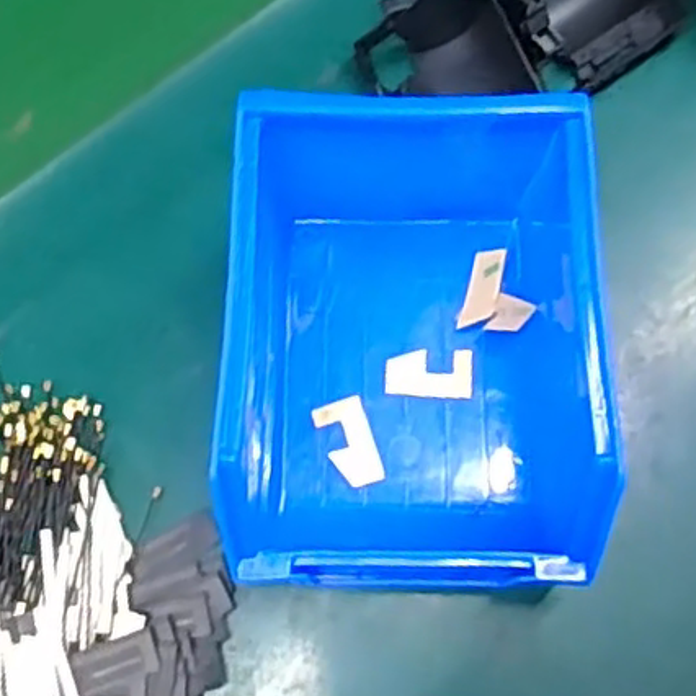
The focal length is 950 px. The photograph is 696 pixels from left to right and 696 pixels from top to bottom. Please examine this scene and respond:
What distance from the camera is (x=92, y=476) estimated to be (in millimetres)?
315

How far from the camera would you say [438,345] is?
330 mm

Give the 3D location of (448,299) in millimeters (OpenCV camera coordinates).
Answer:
(35, -17, 336)

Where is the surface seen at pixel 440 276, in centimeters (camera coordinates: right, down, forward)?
(3.3, -2.6, 34.0)

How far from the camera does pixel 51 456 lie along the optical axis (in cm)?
31.3

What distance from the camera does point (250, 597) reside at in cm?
30.7

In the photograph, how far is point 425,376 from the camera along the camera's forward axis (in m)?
0.33

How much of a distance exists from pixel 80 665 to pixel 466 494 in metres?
0.13

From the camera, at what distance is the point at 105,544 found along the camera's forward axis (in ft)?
1.01

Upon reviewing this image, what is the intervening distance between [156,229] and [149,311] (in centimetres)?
3.2

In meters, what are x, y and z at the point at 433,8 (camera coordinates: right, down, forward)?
(0.033, -0.131, 0.360)

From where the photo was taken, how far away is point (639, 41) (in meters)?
0.37

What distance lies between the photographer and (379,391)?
326mm

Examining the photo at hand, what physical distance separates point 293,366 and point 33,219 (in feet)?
0.38

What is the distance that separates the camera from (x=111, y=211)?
1.157 ft

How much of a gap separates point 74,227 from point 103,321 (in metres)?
0.04

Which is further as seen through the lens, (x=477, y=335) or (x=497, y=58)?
(x=497, y=58)

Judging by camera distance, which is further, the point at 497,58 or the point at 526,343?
the point at 497,58

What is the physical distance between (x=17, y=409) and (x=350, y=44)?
0.608 ft

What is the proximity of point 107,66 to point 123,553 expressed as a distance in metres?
0.20

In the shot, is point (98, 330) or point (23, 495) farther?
point (98, 330)
